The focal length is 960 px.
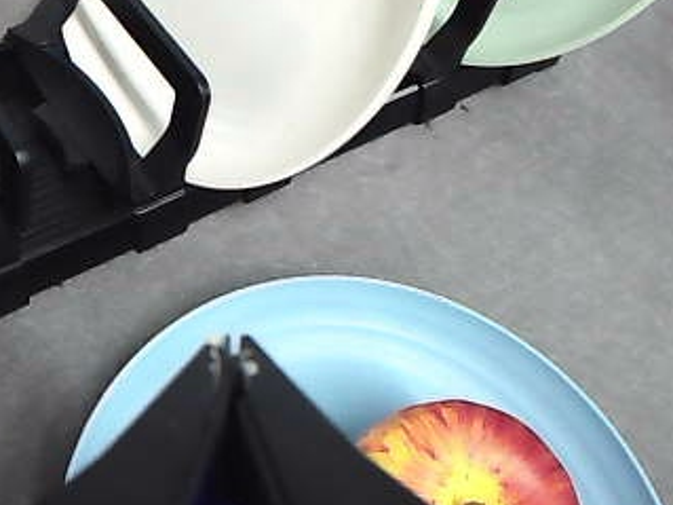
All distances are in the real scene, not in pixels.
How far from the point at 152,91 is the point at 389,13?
115 millimetres

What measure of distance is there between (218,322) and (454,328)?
0.291 ft

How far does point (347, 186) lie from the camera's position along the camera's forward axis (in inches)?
16.69

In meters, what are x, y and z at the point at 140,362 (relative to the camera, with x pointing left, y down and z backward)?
(0.067, 0.038, -0.325)

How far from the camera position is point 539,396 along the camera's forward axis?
0.361m

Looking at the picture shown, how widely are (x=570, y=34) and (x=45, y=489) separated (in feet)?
0.930

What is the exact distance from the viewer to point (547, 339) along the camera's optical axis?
404 millimetres

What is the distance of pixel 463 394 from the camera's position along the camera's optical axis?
36.5cm

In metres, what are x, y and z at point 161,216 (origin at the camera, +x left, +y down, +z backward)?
(0.068, -0.014, -0.369)

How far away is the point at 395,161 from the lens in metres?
0.440

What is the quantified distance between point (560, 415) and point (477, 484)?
0.089 m

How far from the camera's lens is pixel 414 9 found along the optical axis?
304 millimetres

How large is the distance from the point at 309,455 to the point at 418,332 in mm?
273

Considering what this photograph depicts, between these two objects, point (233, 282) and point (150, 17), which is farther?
point (233, 282)

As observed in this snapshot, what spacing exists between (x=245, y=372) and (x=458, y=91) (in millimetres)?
362

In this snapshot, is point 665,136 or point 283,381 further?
point 665,136

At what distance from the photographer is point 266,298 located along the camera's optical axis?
359mm

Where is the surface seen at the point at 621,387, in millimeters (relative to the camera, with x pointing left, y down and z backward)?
(-111, 52, -399)

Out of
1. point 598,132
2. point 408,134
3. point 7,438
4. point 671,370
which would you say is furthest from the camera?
point 598,132

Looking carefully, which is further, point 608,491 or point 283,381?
point 608,491

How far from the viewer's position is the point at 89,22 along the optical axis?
1.278ft

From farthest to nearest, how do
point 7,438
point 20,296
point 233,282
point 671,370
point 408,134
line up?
point 408,134 > point 671,370 > point 233,282 > point 20,296 > point 7,438

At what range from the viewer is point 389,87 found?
0.308 m
